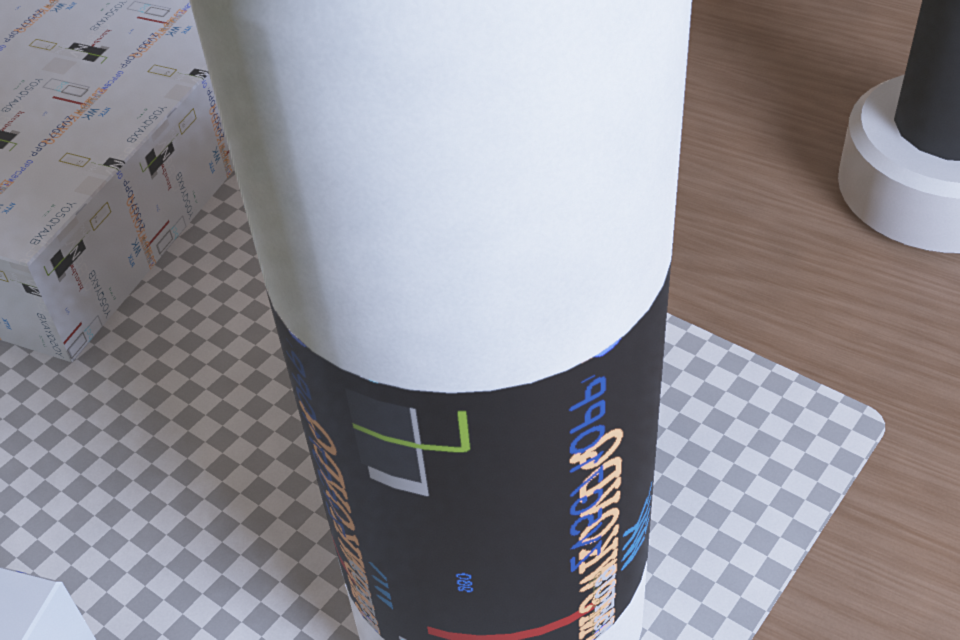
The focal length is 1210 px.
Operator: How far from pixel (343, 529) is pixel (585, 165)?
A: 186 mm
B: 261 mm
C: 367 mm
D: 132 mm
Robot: D
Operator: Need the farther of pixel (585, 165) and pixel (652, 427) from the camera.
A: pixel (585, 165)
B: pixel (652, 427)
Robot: B
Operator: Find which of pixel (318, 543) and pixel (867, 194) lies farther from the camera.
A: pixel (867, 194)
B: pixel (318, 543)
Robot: A
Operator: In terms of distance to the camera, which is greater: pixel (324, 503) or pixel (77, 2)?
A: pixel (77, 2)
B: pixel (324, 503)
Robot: A
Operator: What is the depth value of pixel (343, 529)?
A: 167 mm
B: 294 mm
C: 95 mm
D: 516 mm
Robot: B
